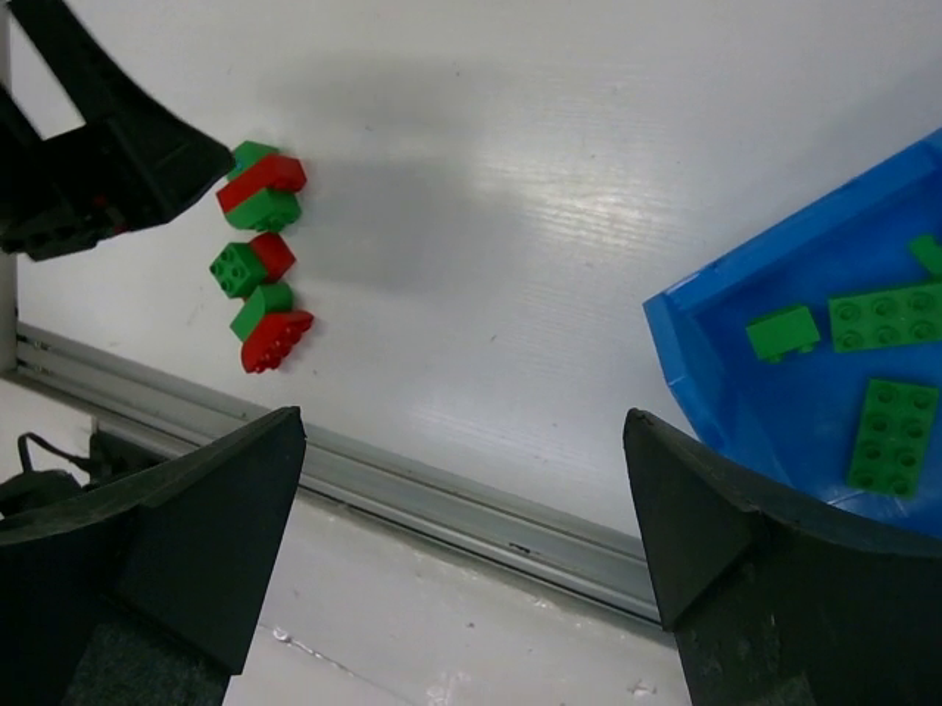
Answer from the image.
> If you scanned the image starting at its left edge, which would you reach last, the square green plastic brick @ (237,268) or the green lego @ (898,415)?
The green lego.
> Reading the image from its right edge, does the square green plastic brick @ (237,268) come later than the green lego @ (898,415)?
Yes.
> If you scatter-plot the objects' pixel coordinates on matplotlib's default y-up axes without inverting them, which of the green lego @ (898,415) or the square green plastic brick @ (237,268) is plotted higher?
The green lego.
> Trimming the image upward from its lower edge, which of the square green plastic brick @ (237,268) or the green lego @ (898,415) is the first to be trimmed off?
The green lego.
